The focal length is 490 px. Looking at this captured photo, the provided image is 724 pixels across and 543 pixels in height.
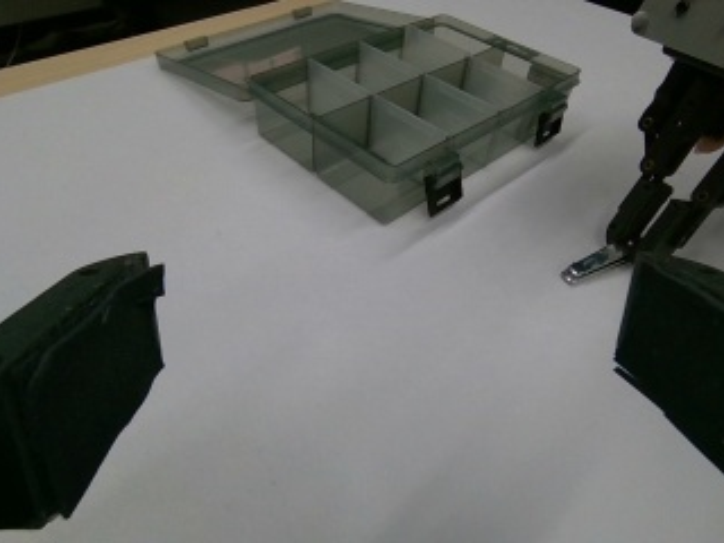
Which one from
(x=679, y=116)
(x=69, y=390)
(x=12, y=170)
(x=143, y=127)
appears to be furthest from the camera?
(x=143, y=127)

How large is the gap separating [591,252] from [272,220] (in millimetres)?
184

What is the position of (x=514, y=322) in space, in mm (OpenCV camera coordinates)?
(75, 25, 243)

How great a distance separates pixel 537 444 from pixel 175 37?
1.489 feet

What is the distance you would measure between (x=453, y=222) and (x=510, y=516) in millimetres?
164

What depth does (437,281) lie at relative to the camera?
25.9 cm

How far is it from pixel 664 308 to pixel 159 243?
244 mm

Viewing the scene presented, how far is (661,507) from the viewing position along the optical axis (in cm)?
18.6

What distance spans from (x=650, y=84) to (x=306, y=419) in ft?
1.433

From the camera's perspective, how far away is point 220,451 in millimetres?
189

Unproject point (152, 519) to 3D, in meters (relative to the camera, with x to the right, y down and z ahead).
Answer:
(-0.074, 0.087, 0.171)

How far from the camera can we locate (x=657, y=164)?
257 mm

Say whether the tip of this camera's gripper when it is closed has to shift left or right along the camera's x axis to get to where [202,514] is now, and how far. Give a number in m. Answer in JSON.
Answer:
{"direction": "left", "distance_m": 0.066}

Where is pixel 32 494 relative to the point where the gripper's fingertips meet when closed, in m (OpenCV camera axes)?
(-0.052, 0.027, -0.048)

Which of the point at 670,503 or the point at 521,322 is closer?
the point at 670,503

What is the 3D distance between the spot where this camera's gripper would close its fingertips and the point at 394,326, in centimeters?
12.8

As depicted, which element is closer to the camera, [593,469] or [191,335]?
[593,469]

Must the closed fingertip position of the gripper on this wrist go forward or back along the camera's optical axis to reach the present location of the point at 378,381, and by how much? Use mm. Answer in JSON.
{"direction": "forward", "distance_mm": 104}

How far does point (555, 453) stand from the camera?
0.197 metres

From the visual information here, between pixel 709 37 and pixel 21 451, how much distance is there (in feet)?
0.784

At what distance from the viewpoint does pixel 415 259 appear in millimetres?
269

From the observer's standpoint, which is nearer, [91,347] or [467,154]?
[91,347]

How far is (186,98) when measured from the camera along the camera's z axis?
37.3cm

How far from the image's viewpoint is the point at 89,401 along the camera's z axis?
0.244 ft

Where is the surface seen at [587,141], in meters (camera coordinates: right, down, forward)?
(0.168, -0.097, 0.367)

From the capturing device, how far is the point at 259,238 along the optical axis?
0.894ft

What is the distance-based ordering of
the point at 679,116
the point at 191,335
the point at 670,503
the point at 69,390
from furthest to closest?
1. the point at 679,116
2. the point at 191,335
3. the point at 670,503
4. the point at 69,390
